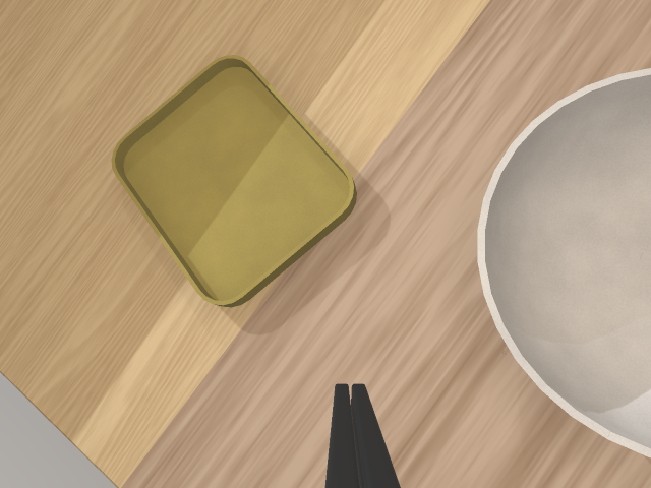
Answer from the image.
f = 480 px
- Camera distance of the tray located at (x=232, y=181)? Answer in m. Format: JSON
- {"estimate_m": 0.285}
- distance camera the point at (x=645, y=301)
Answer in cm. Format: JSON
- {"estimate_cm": 22.6}
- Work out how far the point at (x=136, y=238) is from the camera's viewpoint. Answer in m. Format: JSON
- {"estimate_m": 0.293}
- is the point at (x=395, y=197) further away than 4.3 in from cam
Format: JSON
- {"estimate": true}
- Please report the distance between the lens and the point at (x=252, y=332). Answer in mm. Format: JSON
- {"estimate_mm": 265}
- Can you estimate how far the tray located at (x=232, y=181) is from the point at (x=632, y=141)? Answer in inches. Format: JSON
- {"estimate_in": 8.2}
